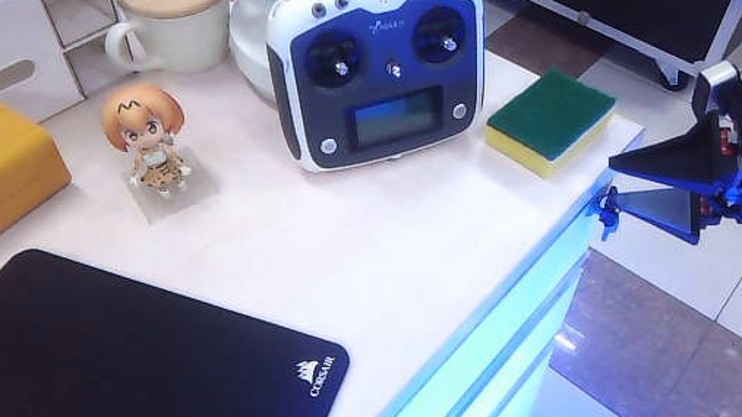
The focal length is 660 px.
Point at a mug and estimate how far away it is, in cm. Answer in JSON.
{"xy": [186, 43], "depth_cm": 63.5}
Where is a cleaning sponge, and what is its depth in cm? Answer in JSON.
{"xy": [558, 114], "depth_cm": 58.4}
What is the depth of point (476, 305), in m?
0.485
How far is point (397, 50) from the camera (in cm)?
51.5
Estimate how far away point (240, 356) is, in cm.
45.2
